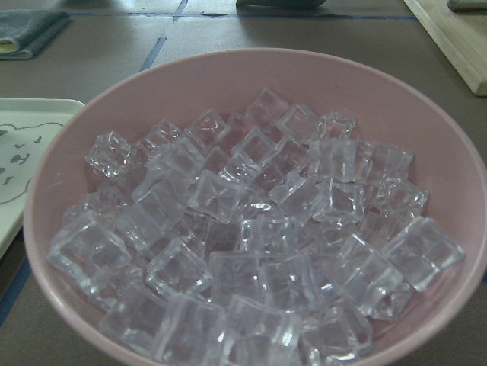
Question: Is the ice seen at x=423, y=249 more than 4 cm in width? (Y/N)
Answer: N

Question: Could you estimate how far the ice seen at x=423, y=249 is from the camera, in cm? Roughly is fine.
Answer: About 15 cm.

